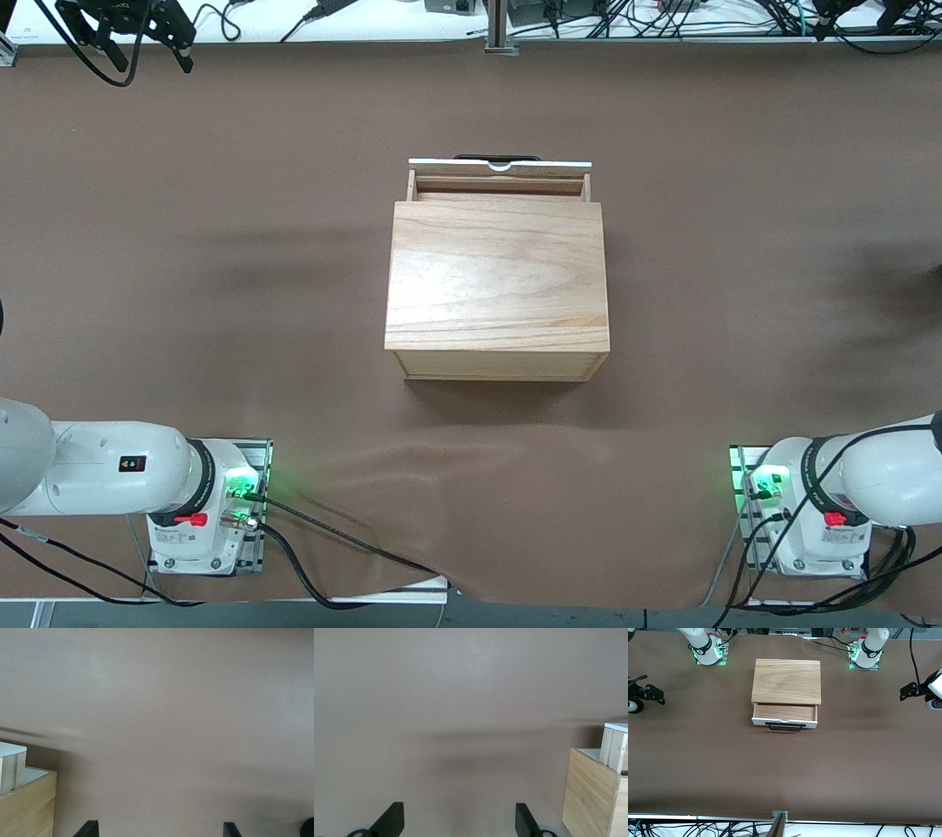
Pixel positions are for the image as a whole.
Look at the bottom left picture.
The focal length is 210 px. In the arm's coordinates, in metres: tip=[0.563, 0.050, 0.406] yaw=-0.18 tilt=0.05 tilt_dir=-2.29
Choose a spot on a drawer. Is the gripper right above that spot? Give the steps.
Drawer: at (12, 764)
Going straight down, the gripper lands at: (174, 747)
Gap right in the image ≈ -0.326 m
Gap up in the image ≈ -0.011 m
Image right, in the arm's axes = (cos(yaw), sin(yaw)) = (cos(-0.18), sin(-0.18)) = (0.984, -0.179)
Image up, in the arm's axes = (-sin(yaw), cos(yaw)) = (0.179, 0.984)
Move = gap right * image right + gap up * image up = -0.326 * (0.984, -0.179) + (-0.011) * (0.179, 0.984) = (-0.323, 0.048) m
Target = tip + move = (0.563, 0.050) + (-0.323, 0.048) = (0.240, 0.098) m
Distance to move = sqrt((-0.323)^2 + 0.048^2) = 0.327 m
Lined up (within 0.02 m)? 0.327 >= 0.02, so no
